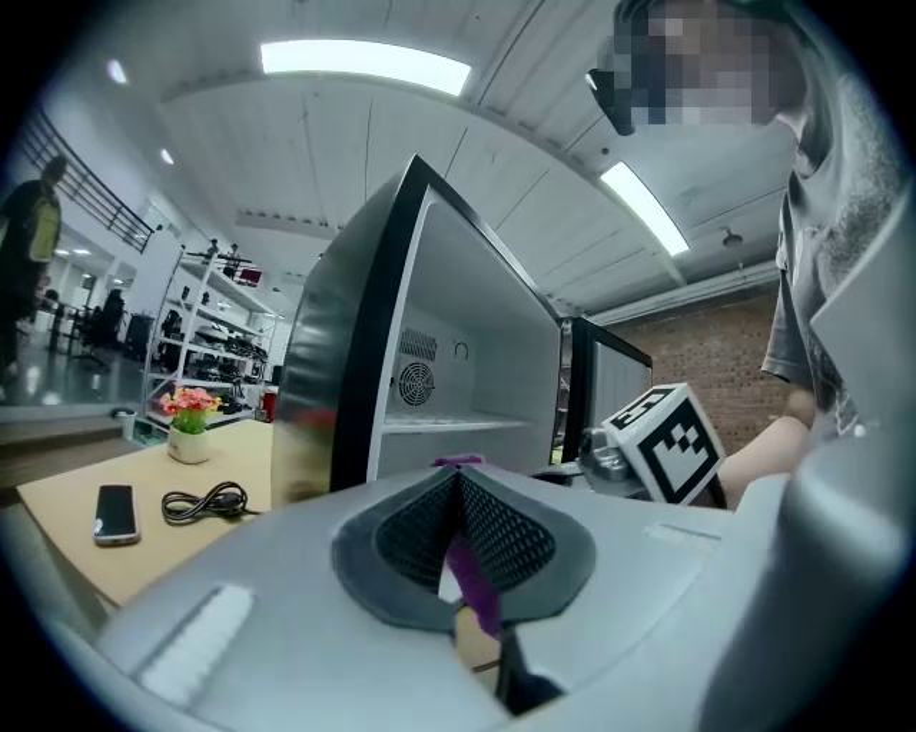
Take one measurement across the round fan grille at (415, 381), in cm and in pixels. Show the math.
Actual span ≈ 7.8 cm
Edges: (415, 362), (415, 405)
Apparent span = 405 - 362 = 43 px
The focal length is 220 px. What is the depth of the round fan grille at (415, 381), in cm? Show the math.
Depth = focal length · actual span / apparent span = 220 · 7.8 / 43 = 39.9 cm
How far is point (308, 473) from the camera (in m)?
0.137
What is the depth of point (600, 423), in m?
0.387
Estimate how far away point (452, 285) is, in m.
0.293
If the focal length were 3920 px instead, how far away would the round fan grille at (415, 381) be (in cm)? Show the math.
Depth = focal length · actual span / apparent span = 3920 · 7.8 / 43 = 711.1 cm
